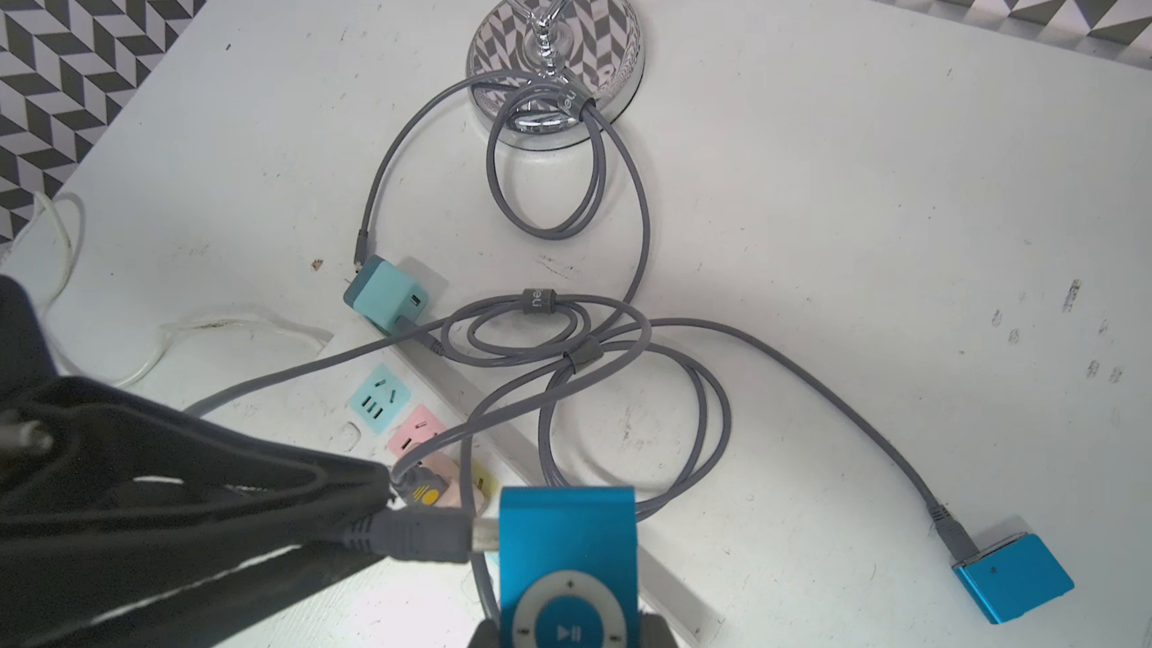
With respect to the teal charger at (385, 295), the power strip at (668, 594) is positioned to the right in the frame.
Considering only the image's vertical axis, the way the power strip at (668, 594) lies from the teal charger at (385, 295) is down.
